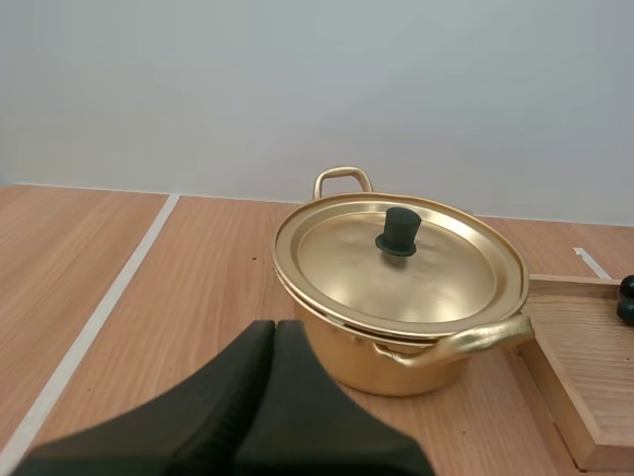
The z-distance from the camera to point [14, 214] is 43.6 cm.
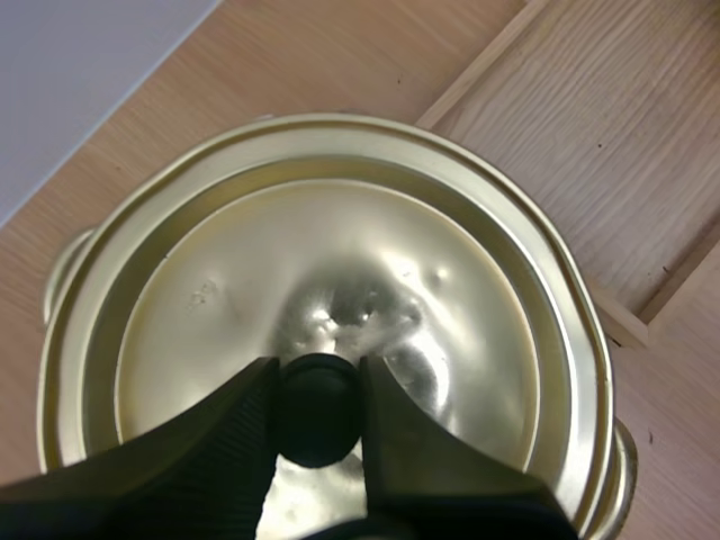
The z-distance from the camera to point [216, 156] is 14.2 cm.
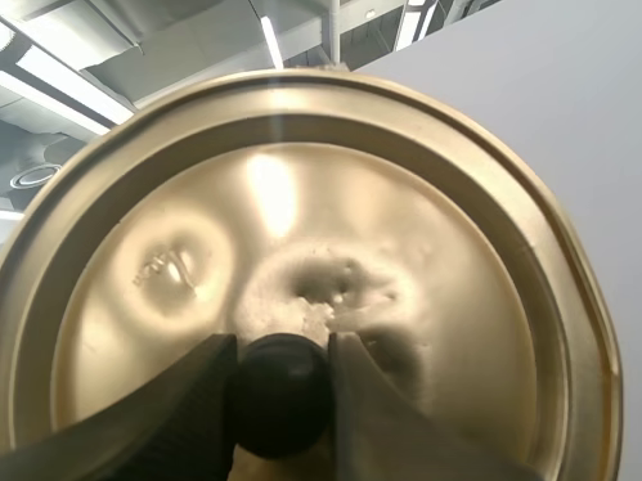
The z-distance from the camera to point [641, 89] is 27.1 cm.
